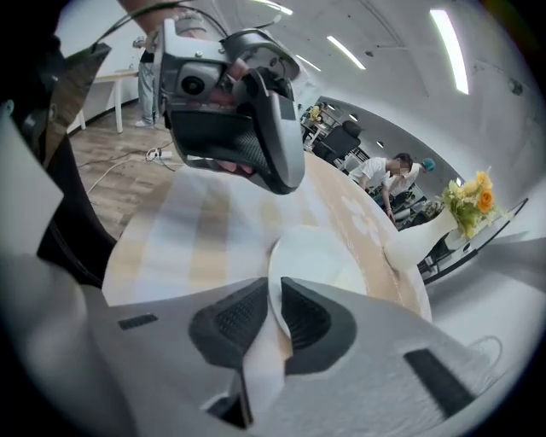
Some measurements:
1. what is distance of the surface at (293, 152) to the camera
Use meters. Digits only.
0.098
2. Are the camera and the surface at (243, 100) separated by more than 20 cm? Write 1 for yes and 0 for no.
0
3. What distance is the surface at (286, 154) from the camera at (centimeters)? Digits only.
9.4
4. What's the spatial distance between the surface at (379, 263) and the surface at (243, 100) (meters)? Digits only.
0.360
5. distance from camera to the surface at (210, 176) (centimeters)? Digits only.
15.8
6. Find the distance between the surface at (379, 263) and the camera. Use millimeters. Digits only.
230
